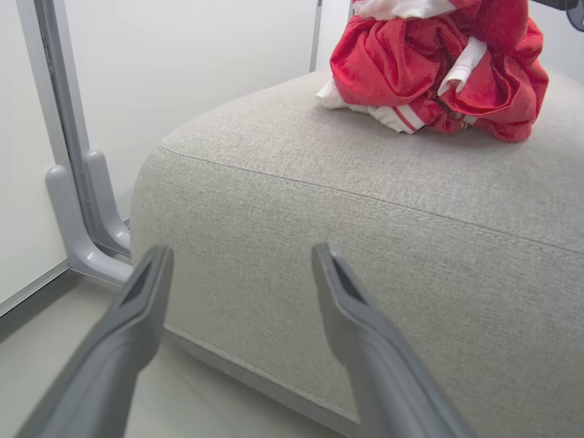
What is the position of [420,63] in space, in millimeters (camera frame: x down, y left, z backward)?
(-121, -99, -299)

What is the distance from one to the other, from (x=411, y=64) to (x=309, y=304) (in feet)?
0.69

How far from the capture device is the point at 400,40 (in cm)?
28.7

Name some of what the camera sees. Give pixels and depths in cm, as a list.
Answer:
- seat [447,268]: 26.8 cm

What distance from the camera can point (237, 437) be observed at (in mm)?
451

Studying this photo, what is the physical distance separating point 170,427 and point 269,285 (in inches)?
10.93

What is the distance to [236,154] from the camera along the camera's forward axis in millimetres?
347

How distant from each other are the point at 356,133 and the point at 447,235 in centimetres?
13.1

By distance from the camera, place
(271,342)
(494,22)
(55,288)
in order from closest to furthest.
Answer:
(494,22)
(271,342)
(55,288)

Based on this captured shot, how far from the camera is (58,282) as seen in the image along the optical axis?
25.76 inches

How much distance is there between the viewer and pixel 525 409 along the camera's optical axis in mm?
271

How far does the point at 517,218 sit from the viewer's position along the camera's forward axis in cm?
26.7

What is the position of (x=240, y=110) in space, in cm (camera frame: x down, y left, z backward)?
(-12.6, 6.0, -42.5)

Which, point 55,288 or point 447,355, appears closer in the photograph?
point 447,355

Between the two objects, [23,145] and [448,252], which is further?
[23,145]

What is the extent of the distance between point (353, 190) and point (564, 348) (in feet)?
0.57

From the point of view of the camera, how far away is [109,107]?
610 mm

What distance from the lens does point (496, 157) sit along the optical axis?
12.27 inches
